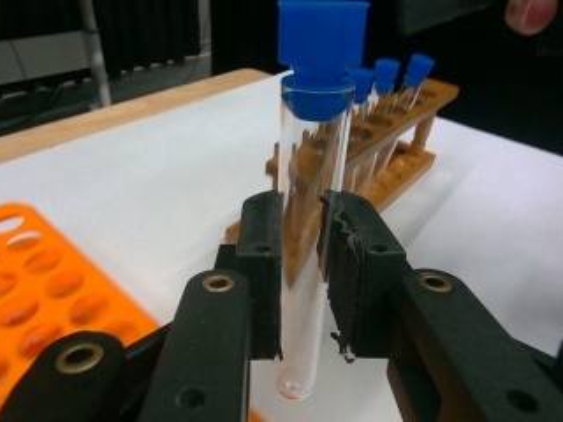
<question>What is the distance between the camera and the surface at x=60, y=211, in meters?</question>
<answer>0.298 m</answer>
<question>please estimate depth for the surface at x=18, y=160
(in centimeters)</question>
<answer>35.0 cm</answer>
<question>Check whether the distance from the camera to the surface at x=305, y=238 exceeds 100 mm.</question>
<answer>no</answer>
